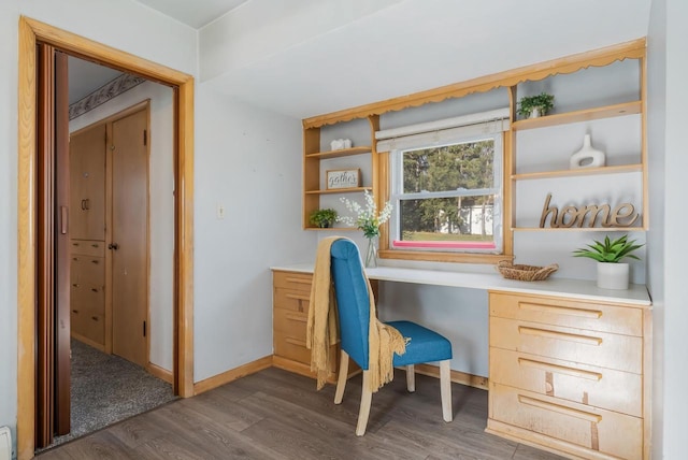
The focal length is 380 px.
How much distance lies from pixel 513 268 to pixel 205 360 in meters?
2.08

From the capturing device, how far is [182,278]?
2492mm

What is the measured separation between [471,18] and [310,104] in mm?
1478

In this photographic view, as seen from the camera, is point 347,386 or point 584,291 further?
point 347,386

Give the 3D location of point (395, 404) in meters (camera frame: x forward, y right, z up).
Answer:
(2.36, 0.31, -1.08)

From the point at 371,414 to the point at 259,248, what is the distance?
1441 millimetres

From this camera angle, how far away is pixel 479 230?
2.68 meters

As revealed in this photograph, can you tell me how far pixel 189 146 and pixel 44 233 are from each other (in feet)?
3.14

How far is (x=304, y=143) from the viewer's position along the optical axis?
3.36 m

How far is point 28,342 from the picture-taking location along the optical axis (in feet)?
5.86

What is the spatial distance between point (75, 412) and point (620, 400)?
2880mm

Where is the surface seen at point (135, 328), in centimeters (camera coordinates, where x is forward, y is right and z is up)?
(303, -165, -78)

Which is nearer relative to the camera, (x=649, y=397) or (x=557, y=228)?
(x=649, y=397)

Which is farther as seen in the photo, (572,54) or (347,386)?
(347,386)

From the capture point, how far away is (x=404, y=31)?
1.84 m

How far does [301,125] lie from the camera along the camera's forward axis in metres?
3.36

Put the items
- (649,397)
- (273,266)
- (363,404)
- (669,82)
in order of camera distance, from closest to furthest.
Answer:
(669,82) < (649,397) < (363,404) < (273,266)

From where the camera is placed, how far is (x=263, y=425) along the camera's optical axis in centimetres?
212

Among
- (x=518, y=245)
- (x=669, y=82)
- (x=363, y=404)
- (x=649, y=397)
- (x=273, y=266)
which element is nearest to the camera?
(x=669, y=82)

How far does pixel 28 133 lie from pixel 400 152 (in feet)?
7.55

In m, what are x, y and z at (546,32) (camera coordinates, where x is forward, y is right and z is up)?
(1.85, 0.98, 0.95)

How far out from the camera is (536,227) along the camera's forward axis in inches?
94.4

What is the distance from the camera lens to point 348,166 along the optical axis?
3316 mm
